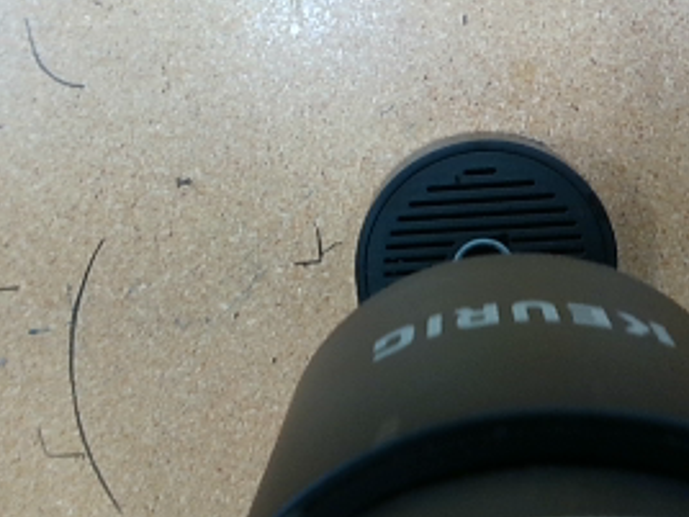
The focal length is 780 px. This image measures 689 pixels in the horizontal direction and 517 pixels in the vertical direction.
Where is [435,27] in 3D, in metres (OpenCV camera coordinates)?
(0.042, -0.106, 0.359)

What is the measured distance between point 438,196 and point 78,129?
0.594 ft

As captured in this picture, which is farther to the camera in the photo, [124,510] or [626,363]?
[124,510]

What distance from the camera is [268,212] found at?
15.52 inches

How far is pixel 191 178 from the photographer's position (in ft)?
1.29

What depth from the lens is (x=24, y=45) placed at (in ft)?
1.27

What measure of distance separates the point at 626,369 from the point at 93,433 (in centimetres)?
37.7

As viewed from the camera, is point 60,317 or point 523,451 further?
point 60,317

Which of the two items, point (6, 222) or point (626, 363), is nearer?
point (626, 363)

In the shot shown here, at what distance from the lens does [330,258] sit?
397 millimetres

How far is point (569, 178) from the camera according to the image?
342 millimetres

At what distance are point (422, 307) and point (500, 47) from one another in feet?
0.76

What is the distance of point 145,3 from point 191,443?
0.23 metres

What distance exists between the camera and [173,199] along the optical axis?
399 mm

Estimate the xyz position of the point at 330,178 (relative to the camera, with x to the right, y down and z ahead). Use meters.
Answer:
(-0.007, -0.039, 0.386)

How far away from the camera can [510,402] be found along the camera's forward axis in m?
0.11

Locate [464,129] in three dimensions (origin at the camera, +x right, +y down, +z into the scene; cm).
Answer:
(5.7, -6.1, 37.1)

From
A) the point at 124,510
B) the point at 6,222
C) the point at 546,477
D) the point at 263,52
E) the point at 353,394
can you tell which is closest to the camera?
the point at 546,477

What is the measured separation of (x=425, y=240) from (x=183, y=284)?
13.3 centimetres

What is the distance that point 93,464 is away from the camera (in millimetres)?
450

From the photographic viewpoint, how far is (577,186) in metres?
0.34

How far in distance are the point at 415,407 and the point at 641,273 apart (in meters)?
0.29

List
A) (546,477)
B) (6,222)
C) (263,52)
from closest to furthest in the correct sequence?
(546,477) → (263,52) → (6,222)
